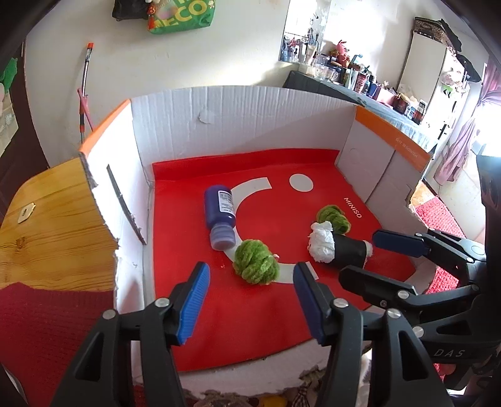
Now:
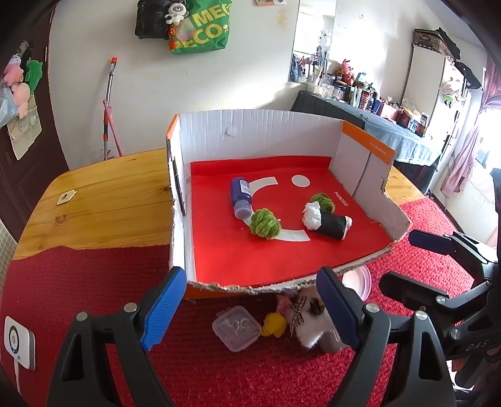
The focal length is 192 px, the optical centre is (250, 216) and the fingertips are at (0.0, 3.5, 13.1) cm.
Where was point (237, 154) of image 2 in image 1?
[215, 148]
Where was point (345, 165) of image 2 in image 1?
[357, 162]
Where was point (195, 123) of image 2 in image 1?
[154, 108]
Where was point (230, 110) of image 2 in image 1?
[204, 88]
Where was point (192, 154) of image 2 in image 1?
[154, 151]
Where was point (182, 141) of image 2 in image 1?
[137, 136]
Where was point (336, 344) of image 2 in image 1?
out of view
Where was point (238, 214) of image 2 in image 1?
[216, 246]
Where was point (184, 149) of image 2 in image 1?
[142, 146]
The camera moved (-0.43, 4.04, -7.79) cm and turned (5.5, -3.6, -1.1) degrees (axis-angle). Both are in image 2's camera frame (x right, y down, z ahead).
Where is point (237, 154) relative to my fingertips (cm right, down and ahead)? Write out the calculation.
Same point in image 1: (215, 148)
Lens distortion: small
Corrected for the turn = (215, 148) rotated by (-5.5, 3.6, 1.1) degrees = (229, 168)
Shift in y = 168 - 154 = 14 px
Pixels from centre = 168 - 216 = -48 px
Depth = (focal length · move down - pixels from centre · move ahead) / shift = (192 · 4.04 - (-48) · (-7.79)) / 14 = (775.68 - 373.92) / 14 = 401.76 / 14 = 28.7 cm
Right of the camera ≈ -2.1 cm
Down from the camera ≈ -9.5 cm
From the fingertips = (right, down, depth) - fingertips = (-2.1, -9.5, 28.7) - (0.0, 3.5, 13.1) = (-2.1, -13.0, 15.6) cm
Is that point where the fingertips would close? no
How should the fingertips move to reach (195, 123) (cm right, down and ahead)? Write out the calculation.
Same point in image 1: (154, 108)
Lens distortion: too large to triangulate
Depth ≈ 24.1 cm
Right of the camera ≈ -7.7 cm
Down from the camera ≈ -13.1 cm
From the fingertips = (right, down, depth) - fingertips = (-7.7, -13.1, 24.1) - (0.0, 3.5, 13.1) = (-7.7, -16.6, 11.0) cm
Is that point where the fingertips would close? no
